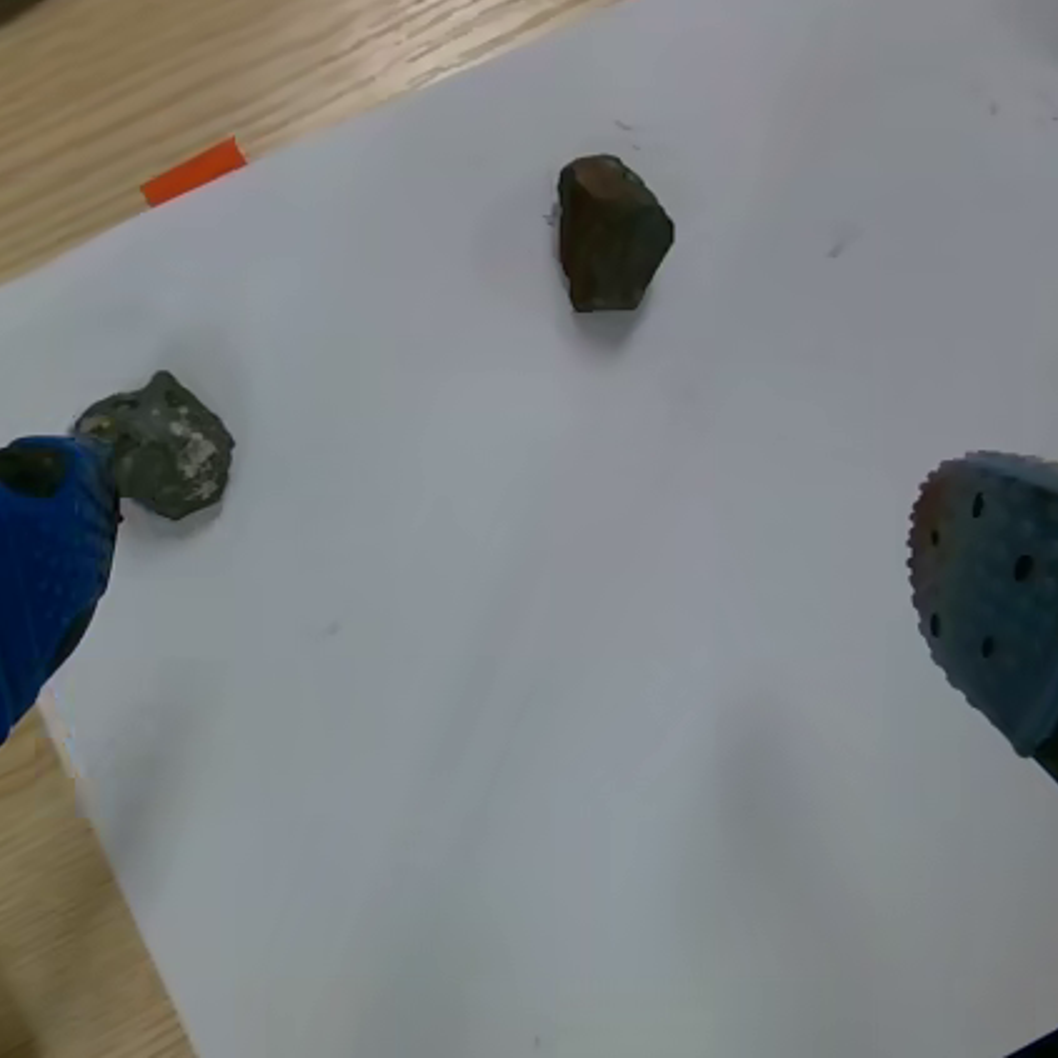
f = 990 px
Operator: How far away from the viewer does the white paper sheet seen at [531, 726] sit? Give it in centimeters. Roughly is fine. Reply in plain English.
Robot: The distance between the lens and the white paper sheet is 18 centimeters.
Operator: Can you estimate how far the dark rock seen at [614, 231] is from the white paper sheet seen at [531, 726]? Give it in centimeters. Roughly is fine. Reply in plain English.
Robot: Measured in 3D, the distance from the white paper sheet seen at [531, 726] to the dark rock seen at [614, 231] is 9 centimeters.
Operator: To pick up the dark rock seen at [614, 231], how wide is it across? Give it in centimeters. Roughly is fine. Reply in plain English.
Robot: The breadth of the dark rock seen at [614, 231] is about 2 centimeters.
